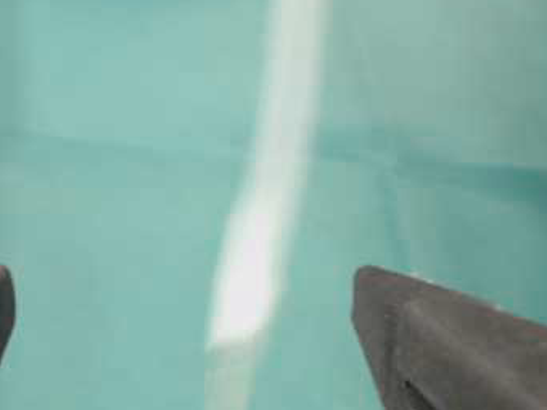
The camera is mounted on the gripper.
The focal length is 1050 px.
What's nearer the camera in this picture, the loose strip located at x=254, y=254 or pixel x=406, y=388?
pixel x=406, y=388
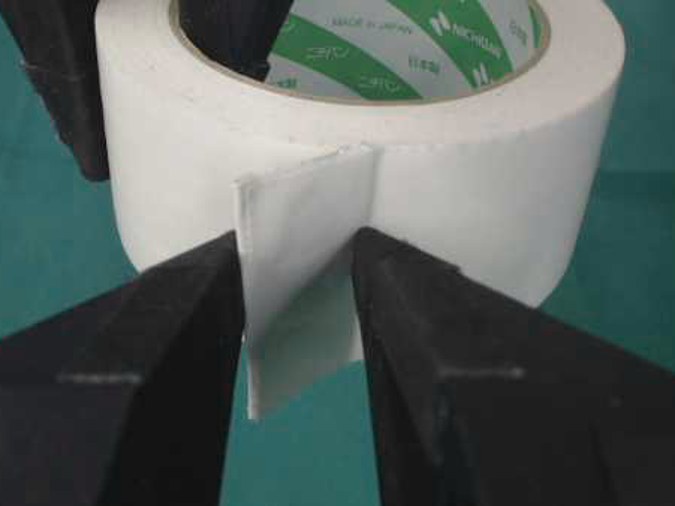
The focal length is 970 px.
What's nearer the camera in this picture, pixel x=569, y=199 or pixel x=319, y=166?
pixel x=319, y=166
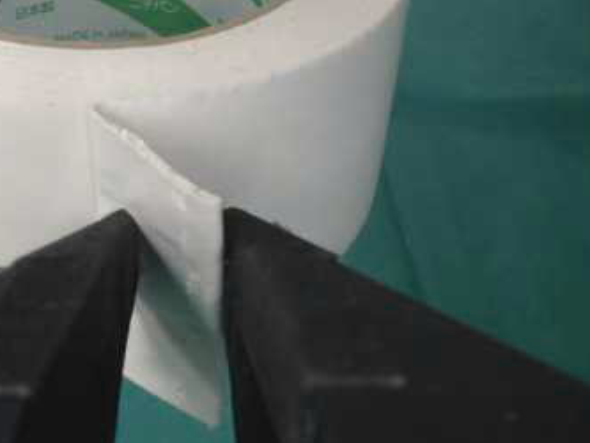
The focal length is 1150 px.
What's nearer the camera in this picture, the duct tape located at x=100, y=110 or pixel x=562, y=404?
pixel x=562, y=404
